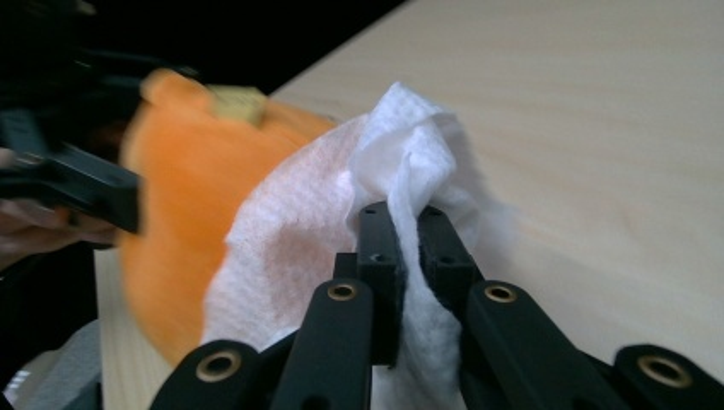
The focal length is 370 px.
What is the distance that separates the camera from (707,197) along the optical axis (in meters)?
0.16

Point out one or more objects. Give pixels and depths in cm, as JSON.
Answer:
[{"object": "toy", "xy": [183, 197], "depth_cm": 11.5}, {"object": "wipe", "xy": [342, 222], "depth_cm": 11.3}]

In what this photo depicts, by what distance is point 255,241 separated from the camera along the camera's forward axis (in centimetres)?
10.3

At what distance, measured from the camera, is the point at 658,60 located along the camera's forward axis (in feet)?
0.78

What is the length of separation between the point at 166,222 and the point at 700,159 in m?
0.23

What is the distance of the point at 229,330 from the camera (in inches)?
4.15

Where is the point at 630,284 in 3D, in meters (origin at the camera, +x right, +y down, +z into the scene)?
(0.105, 0.031, 0.143)

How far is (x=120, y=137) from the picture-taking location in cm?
19.6

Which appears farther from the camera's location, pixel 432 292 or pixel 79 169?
pixel 79 169

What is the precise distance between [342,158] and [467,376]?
7.6 cm

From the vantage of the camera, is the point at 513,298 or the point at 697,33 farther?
the point at 697,33

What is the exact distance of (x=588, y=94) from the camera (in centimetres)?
24.0

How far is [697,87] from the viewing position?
205 mm

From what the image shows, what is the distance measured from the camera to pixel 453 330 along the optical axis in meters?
0.07

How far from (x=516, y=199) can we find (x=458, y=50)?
0.778ft

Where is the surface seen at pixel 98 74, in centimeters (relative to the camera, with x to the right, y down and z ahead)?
(-13.6, -6.8, 19.0)

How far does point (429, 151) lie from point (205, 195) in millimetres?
70
